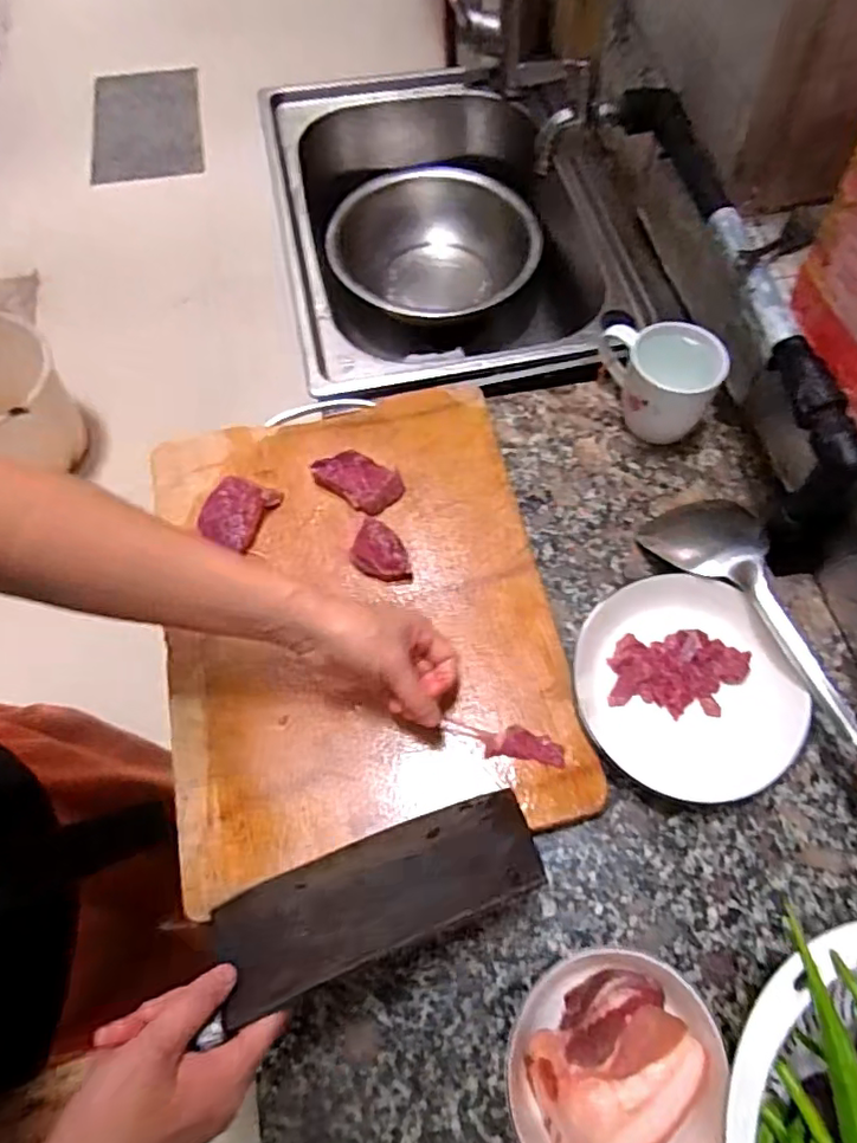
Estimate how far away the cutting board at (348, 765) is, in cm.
53.2
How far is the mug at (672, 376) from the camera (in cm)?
61.0
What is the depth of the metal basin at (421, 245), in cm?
95.7
